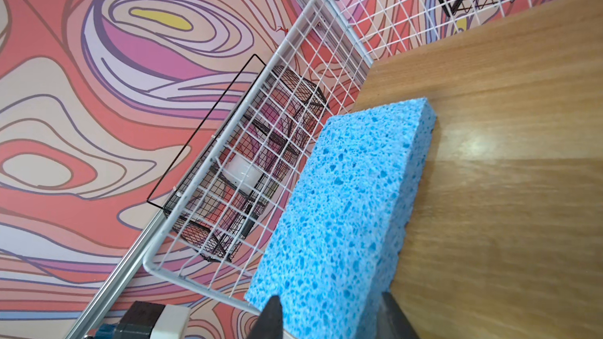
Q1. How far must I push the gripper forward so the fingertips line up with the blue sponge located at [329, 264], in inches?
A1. 1

